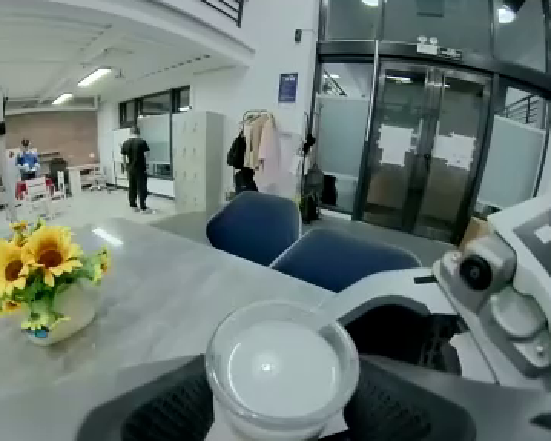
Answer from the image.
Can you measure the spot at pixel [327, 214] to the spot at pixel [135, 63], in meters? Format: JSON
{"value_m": 4.36}
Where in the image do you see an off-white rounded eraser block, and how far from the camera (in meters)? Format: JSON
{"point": null, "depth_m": null}
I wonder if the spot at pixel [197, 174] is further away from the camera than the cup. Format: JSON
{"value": true}
